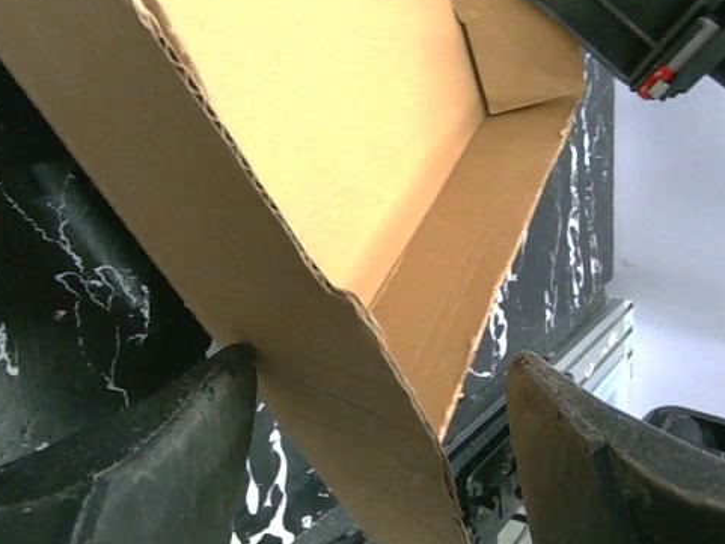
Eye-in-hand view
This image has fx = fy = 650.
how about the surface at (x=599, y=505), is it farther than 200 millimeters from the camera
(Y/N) N
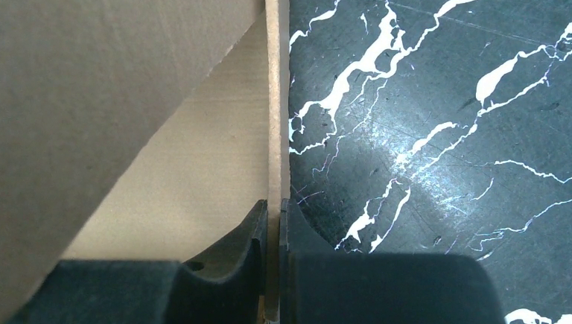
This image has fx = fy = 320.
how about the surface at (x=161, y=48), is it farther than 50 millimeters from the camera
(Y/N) Y
